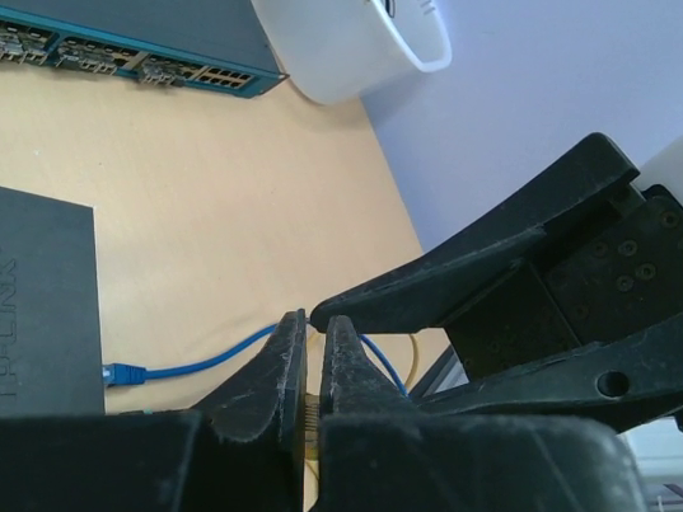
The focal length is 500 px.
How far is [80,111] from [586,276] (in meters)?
0.33

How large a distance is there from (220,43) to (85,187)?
0.19m

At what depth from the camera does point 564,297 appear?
0.18 meters

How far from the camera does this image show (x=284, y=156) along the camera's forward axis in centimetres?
53.8

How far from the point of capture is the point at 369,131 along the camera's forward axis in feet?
2.49

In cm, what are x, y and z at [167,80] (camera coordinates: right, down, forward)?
(-14.1, -14.2, 40.5)

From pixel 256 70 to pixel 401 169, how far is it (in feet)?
1.24

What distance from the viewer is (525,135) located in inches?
27.95

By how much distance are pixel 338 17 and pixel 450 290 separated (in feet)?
1.42

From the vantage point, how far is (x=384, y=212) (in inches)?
27.79

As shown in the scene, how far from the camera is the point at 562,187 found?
0.18 m

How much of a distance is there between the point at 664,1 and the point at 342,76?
40.0 cm

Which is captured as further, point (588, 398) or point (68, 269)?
point (68, 269)

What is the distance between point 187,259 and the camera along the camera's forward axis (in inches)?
14.93

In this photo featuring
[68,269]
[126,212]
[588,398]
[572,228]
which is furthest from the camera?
[126,212]

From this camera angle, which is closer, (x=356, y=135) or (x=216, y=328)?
(x=216, y=328)

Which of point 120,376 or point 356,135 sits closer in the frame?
point 120,376

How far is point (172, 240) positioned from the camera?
374mm

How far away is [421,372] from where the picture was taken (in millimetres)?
634

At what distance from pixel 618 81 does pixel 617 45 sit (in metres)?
0.04

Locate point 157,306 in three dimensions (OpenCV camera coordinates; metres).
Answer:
(-0.128, 0.035, 0.342)

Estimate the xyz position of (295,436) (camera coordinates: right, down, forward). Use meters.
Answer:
(-0.009, 0.034, 0.092)

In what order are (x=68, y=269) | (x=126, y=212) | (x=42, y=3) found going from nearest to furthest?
1. (x=68, y=269)
2. (x=42, y=3)
3. (x=126, y=212)
